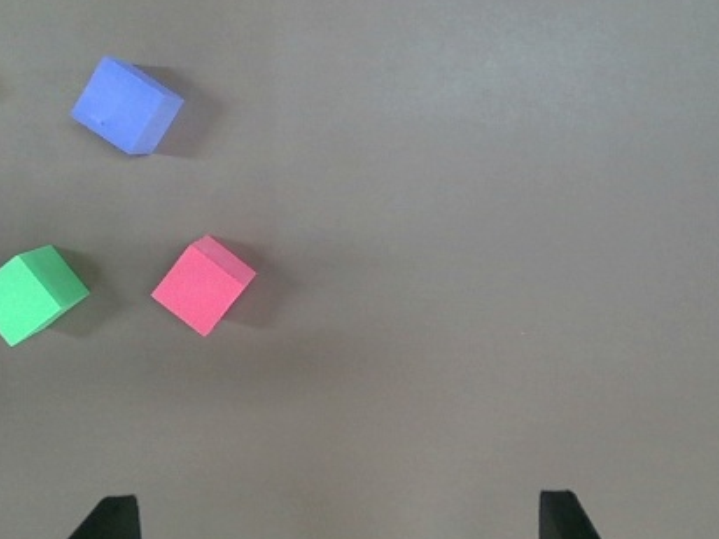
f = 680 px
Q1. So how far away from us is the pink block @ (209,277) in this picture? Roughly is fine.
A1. 23 inches

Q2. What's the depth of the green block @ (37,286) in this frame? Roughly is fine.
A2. 23 inches

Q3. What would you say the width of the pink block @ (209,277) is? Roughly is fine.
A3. 2 inches

